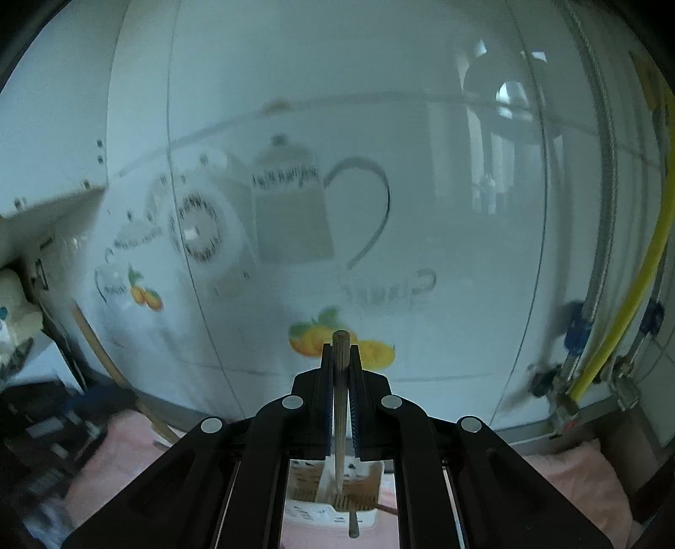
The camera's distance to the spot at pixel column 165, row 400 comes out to 13.9 in.
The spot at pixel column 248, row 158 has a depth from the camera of 7.1 in.
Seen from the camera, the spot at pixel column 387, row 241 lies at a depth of 7.5 in.
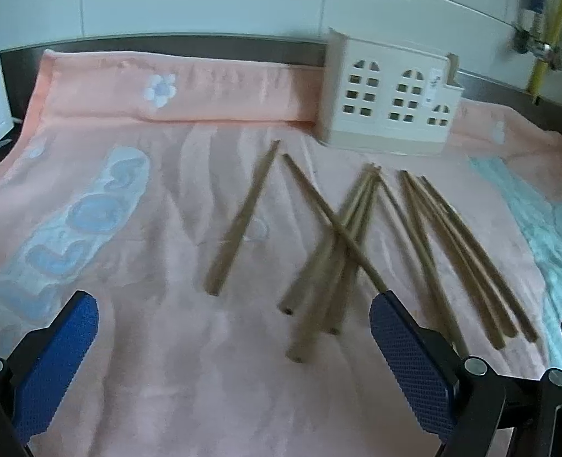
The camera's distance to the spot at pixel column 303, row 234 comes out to 11.3 in.
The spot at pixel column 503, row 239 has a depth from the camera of 12.7 in.
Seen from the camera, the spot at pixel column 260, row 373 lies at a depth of 7.4 in.
